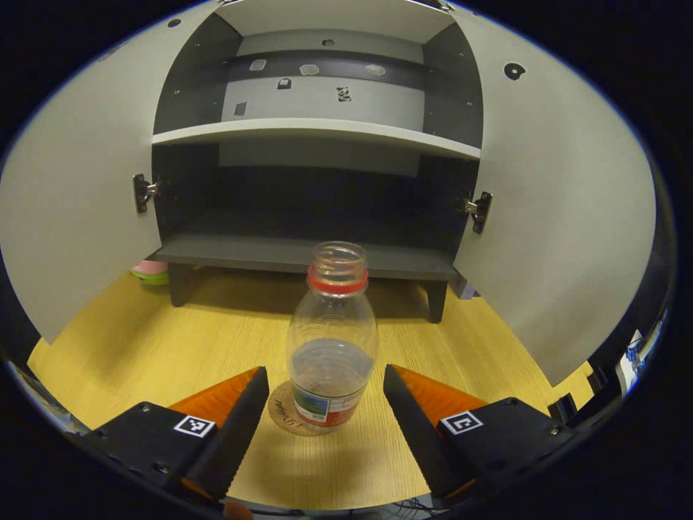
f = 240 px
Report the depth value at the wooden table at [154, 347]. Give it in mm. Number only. 226
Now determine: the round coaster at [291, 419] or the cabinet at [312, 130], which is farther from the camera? cabinet
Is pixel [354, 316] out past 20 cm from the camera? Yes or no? No.
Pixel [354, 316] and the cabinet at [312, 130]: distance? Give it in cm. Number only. 25
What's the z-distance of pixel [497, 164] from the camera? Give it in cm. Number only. 22
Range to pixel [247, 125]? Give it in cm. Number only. 21
